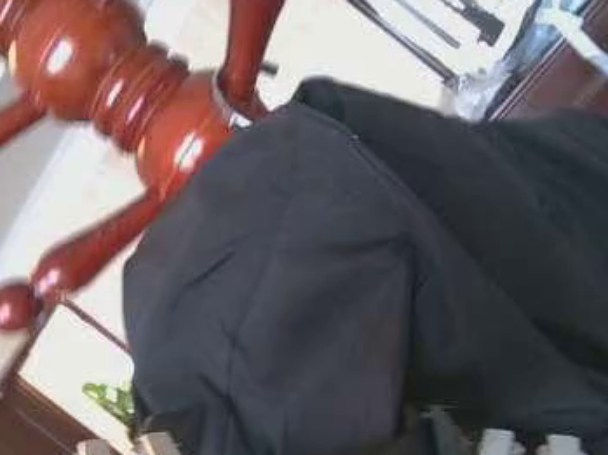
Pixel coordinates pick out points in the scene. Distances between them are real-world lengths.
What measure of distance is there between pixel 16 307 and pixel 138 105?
0.129 metres

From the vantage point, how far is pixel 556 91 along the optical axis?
2791 mm

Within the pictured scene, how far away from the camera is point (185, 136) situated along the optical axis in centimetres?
37.4

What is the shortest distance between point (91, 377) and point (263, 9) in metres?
4.449

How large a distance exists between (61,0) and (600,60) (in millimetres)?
2671

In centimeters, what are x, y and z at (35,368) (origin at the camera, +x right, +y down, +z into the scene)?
(-180.5, 94.9, 449.9)

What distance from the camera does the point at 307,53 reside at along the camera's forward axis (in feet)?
11.228

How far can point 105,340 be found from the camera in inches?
168.97

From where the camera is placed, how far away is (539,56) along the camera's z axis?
280.6 cm

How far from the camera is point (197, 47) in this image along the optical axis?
11.624 feet

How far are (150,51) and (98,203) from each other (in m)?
3.718

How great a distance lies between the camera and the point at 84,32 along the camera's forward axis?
14.88 inches

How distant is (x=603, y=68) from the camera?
2.700m

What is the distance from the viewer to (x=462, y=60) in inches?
127.54

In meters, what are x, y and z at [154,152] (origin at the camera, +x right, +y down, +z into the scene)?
(-0.084, -0.042, 0.384)

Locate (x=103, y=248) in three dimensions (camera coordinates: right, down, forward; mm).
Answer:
(-111, 12, 376)
